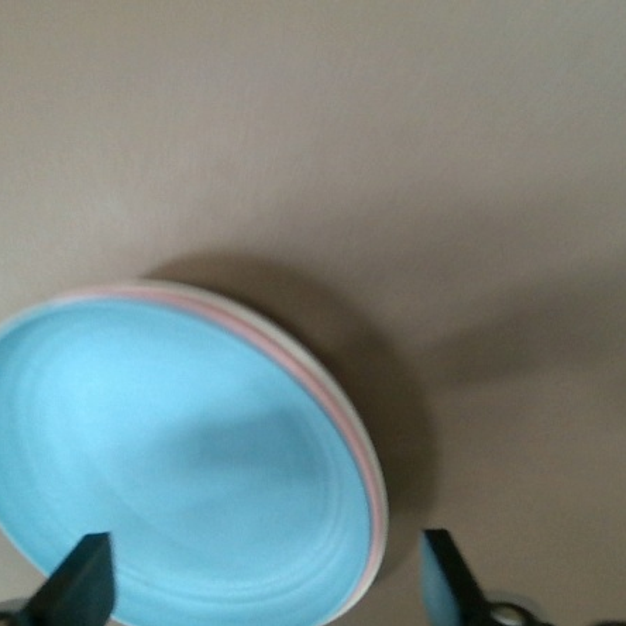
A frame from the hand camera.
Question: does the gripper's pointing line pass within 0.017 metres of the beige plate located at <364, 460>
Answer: No.

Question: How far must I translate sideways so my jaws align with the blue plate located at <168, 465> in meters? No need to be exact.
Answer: 0.05 to the left

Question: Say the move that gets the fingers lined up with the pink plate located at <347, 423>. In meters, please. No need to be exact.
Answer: 0.03 to the right and 0.02 up

